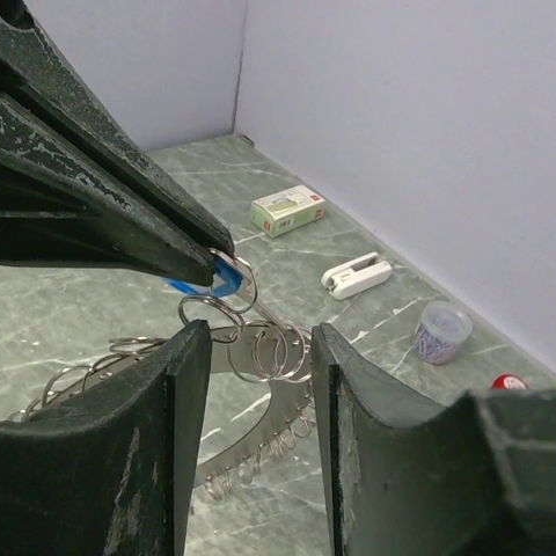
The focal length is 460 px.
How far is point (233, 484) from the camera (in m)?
0.415
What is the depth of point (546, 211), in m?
0.548
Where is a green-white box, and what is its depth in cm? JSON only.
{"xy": [278, 213], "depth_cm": 67.7}
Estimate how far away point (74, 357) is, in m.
0.484
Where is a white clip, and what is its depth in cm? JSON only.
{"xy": [368, 271], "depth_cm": 63.0}
